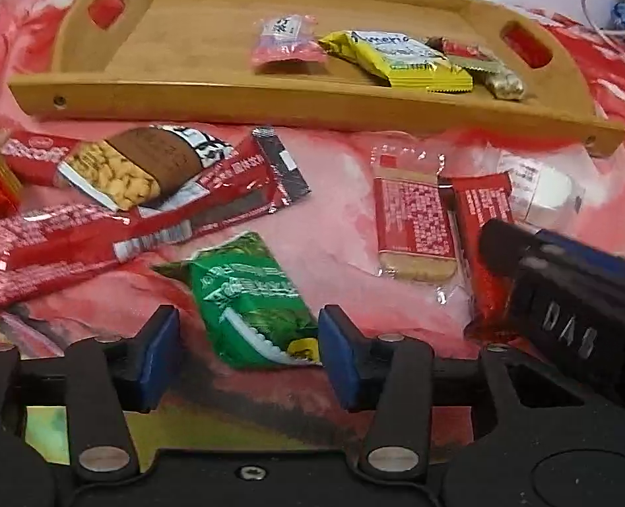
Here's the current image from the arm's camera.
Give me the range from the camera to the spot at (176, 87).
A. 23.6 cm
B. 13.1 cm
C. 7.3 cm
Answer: A
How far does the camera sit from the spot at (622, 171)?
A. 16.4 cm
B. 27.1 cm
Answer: B
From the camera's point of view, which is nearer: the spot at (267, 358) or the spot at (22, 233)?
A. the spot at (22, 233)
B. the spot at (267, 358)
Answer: B
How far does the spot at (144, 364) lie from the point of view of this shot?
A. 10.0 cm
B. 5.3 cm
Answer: A
